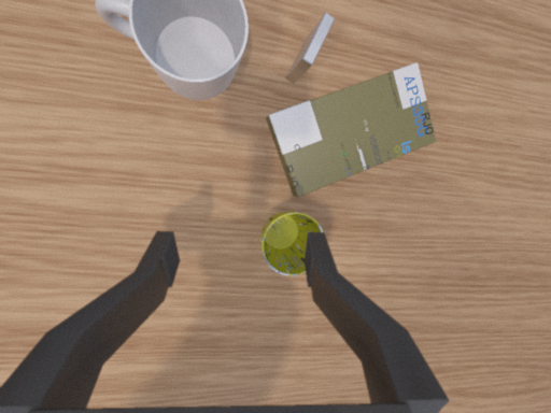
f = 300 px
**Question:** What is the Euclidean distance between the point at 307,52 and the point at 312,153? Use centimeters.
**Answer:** 8.3 cm

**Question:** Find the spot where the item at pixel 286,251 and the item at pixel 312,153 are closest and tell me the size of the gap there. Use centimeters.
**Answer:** 1.4 cm

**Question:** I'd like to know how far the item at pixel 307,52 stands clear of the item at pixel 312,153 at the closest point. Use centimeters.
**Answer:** 2.0 cm

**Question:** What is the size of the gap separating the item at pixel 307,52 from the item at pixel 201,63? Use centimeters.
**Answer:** 4.3 cm

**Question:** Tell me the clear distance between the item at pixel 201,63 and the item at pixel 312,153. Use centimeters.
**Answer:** 4.1 cm

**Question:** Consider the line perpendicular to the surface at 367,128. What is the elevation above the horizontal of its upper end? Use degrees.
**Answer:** 90 degrees

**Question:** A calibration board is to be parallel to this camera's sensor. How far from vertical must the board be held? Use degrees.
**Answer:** 76 degrees

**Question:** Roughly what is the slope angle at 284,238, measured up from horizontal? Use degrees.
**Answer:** 0 degrees

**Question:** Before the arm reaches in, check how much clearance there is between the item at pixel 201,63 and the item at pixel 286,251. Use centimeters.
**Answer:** 10.9 cm

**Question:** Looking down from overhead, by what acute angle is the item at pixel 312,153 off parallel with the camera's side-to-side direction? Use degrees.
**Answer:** 20 degrees

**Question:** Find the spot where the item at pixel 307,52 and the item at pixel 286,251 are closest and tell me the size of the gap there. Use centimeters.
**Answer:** 11.3 cm

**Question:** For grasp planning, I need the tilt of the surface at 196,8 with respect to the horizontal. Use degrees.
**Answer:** 87 degrees

